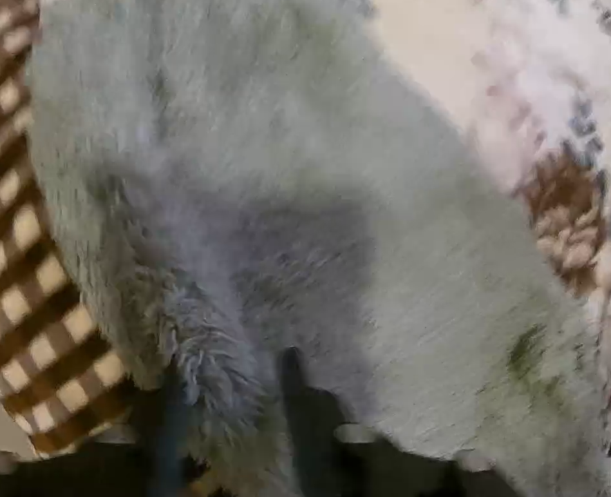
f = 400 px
* **the floral blanket at 518,11 depth from viewpoint (inches):** 12.4
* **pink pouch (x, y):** no pink pouch in view
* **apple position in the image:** no apple in this image
* **depth gap point 526,149 vs point 362,207 (inches):** 3.2
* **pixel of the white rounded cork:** not visible
